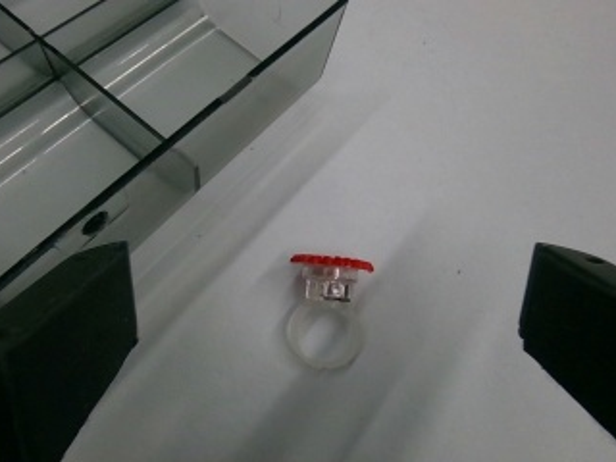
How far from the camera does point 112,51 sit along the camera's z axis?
14.2 cm

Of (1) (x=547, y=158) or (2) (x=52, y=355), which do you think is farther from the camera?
(1) (x=547, y=158)

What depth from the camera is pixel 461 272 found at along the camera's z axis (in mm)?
145

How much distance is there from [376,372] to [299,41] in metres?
0.097

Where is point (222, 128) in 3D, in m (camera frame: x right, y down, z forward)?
(-0.022, -0.027, 0.108)

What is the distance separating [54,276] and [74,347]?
14 millimetres

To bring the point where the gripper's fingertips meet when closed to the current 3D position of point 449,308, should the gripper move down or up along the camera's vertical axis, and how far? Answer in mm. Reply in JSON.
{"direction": "down", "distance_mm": 18}

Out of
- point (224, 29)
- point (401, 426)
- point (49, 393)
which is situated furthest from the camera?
point (224, 29)

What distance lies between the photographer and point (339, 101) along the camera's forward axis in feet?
0.534

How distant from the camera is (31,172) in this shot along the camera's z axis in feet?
0.413

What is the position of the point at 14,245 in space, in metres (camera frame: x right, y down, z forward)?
(-0.085, 0.004, 0.117)

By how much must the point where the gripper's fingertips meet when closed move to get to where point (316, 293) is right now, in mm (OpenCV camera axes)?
(-2, 11, 11)

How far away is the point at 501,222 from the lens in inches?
6.14

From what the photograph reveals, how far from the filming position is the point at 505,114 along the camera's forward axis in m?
0.176

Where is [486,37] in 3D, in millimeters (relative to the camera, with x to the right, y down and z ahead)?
(80, -87, 191)

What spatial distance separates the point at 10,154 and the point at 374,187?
0.392 feet

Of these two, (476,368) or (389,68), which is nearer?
(476,368)

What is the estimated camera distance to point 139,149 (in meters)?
0.126

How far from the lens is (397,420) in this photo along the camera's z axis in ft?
0.406

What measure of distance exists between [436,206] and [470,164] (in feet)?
0.083

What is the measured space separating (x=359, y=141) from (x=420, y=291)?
5.9cm

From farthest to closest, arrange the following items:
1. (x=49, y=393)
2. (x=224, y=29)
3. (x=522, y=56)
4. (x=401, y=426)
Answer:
(x=522, y=56) > (x=224, y=29) > (x=401, y=426) > (x=49, y=393)

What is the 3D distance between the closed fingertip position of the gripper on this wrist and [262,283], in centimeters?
2.7

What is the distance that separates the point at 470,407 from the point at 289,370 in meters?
0.057

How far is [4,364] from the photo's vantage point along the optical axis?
51 millimetres

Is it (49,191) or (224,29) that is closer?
(49,191)

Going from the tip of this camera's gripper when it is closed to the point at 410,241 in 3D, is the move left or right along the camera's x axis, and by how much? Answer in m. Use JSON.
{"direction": "right", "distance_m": 0.031}
